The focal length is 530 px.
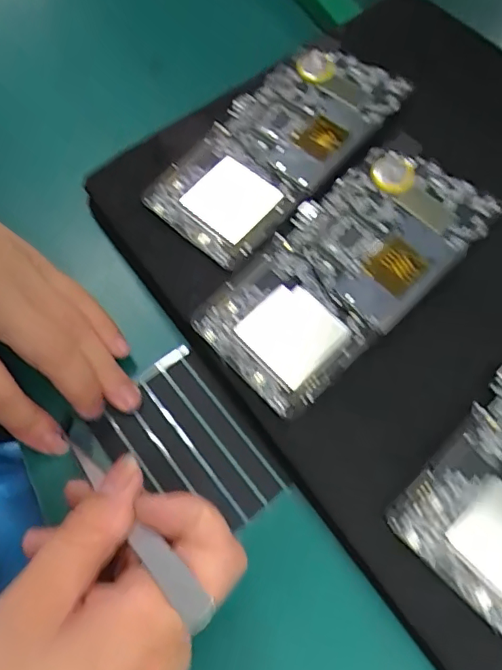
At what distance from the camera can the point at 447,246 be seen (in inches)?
10.36

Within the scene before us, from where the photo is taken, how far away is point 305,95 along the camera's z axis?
0.322 metres

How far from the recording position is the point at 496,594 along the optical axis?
21.2 cm

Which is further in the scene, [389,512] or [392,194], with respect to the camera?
[392,194]

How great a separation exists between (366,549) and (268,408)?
75 mm

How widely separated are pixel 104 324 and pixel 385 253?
5.82 inches

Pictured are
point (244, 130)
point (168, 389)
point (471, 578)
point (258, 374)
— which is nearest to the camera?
point (471, 578)

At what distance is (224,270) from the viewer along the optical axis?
27.8cm

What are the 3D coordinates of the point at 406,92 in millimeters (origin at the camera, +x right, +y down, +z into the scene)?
(90, -139, 304)

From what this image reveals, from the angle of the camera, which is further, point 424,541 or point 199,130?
point 199,130

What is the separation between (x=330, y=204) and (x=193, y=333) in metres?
0.100

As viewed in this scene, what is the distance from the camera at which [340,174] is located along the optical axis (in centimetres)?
28.7

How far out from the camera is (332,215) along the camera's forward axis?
281 mm

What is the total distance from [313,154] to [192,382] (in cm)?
14.3

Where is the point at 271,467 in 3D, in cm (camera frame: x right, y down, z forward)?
(1.0, 6.6, 26.5)

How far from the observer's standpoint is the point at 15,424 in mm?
251

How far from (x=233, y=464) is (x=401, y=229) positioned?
14.6 centimetres

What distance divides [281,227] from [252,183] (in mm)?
176

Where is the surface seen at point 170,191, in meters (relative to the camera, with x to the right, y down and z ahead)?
(-0.046, -0.081, 0.301)

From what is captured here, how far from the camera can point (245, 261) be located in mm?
275

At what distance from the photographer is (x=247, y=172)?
437 millimetres

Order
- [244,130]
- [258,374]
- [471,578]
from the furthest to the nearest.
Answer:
[244,130] > [258,374] > [471,578]
